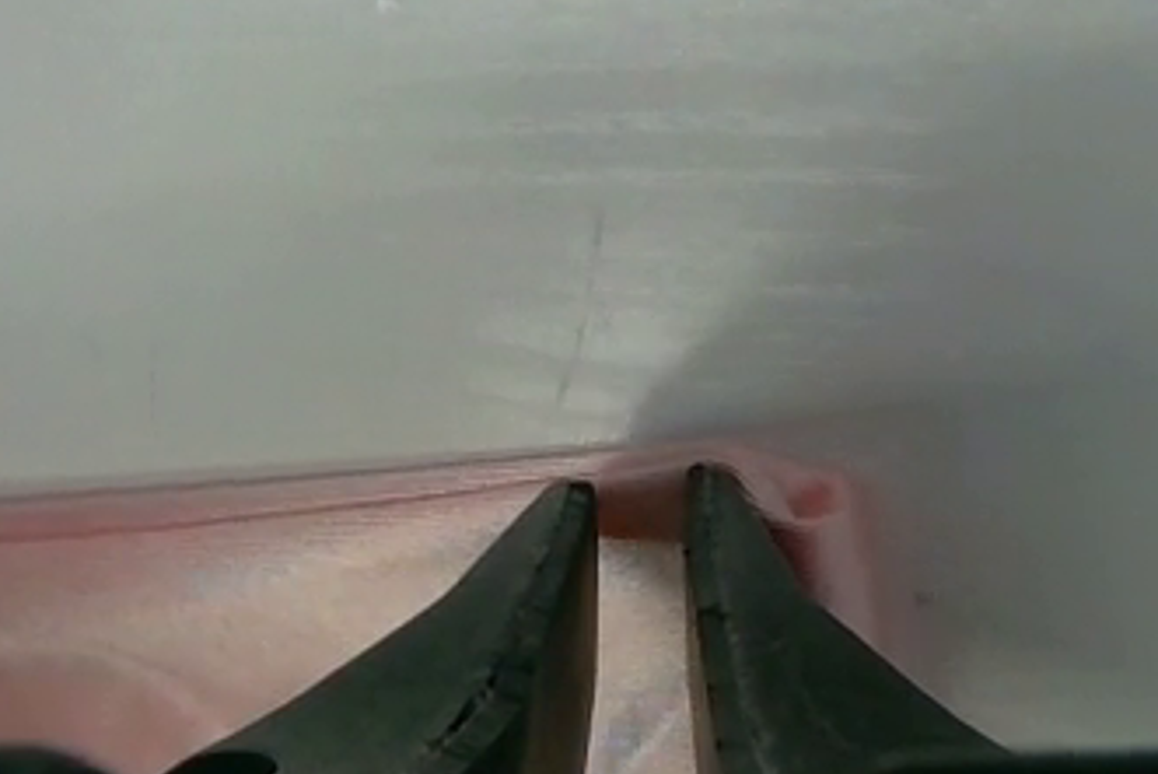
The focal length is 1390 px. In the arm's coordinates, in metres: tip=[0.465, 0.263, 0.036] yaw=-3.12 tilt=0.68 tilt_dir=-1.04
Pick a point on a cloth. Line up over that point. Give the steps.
Cloth: at (117, 632)
Going straight down, the gripper lands at: (647, 501)
Error right in the picture ≈ -0.082 m
Error up in the picture ≈ -0.033 m
Picture right, in the arm's axes = (cos(yaw), sin(yaw)) = (cos(-3.12), sin(-3.12)) = (-1.000, -0.022)
Picture up, in the arm's axes = (-sin(yaw), cos(yaw)) = (0.022, -1.000)
Move = error right · picture right + error up · picture up = -0.082 · (-1.000, -0.022) + (-0.033) · (0.022, -1.000) = (0.081, 0.035) m
Goal = tip + move = (0.465, 0.263) + (0.081, 0.035) = (0.546, 0.298) m
Distance to move = √(0.081² + 0.035²) = 0.088 m
Lined up to begin with (within 0.02 m)? 0.088 ≥ 0.02, so no
